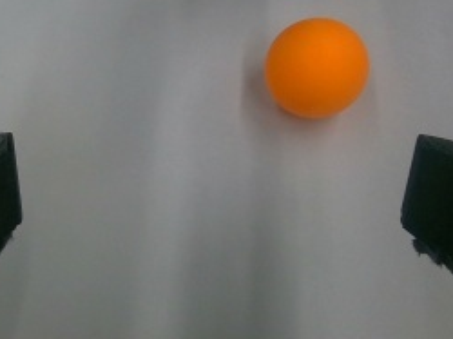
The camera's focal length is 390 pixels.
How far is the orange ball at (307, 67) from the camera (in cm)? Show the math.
True span ~ 3.8 cm
Endpoints: (265, 67), (368, 67)
Span in pixels = 368 - 265 = 103 px
Distance = focal length * true span / span in pixels = 390 * 3.8 / 103 = 14.4 cm
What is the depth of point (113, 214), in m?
0.167
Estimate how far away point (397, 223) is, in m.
0.150
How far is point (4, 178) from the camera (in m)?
0.074
